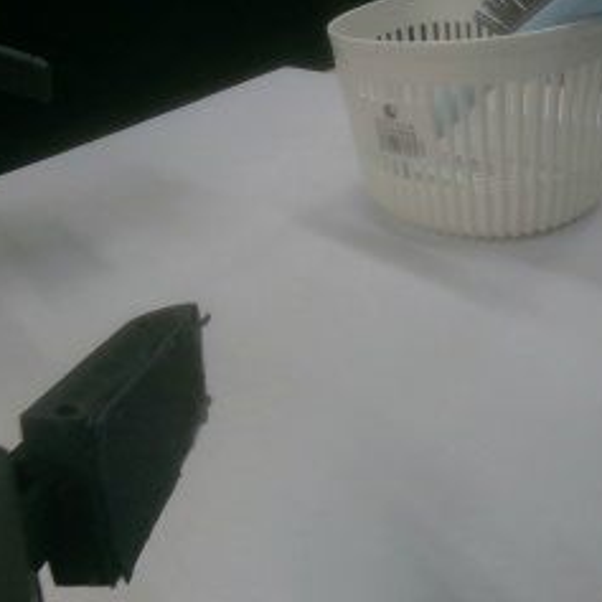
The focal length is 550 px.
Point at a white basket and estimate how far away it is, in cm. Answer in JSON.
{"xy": [483, 113], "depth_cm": 25.2}
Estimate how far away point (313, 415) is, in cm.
21.5
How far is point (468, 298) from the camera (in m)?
0.26
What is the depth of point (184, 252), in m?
0.33
